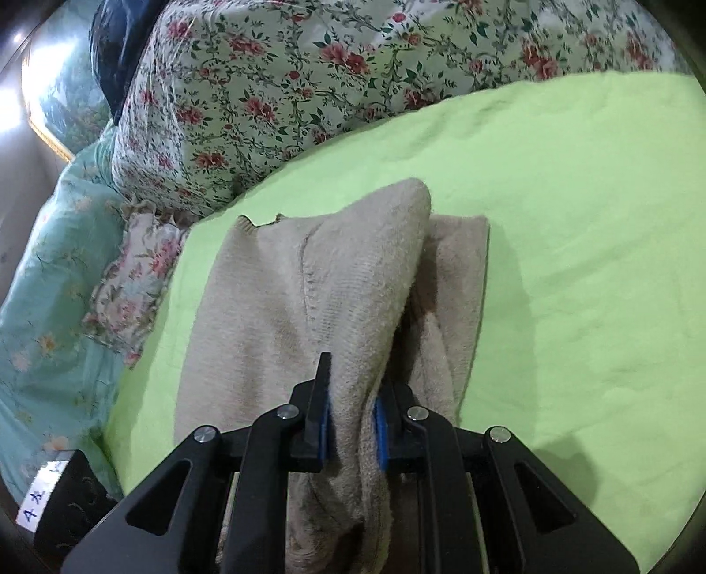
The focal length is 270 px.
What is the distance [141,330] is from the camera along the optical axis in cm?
55.7

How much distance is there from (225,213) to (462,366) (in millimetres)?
482

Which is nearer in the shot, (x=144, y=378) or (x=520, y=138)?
(x=520, y=138)

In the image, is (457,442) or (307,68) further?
(307,68)

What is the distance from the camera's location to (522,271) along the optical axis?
0.129 metres

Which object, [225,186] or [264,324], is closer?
[264,324]

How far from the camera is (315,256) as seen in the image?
179mm

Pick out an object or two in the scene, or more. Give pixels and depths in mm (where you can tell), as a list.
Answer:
- pale blue floral cover [53, 283]
- floral quilt [274, 88]: 256 mm
- garment [283, 300]: 183 mm
- lime-green sheet [574, 265]: 109 mm

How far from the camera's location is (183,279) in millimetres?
479

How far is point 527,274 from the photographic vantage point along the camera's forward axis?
0.414 feet

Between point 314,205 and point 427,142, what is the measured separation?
0.442ft

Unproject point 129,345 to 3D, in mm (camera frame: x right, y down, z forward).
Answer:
(-612, 151, 561)

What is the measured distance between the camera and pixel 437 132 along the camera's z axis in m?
0.212

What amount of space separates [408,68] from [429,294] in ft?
0.785

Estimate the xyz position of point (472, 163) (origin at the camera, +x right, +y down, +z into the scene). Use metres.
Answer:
(0.095, -0.099, 0.178)

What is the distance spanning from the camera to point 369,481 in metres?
0.079

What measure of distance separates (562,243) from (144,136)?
61.2 centimetres

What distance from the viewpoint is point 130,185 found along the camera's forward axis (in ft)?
1.659
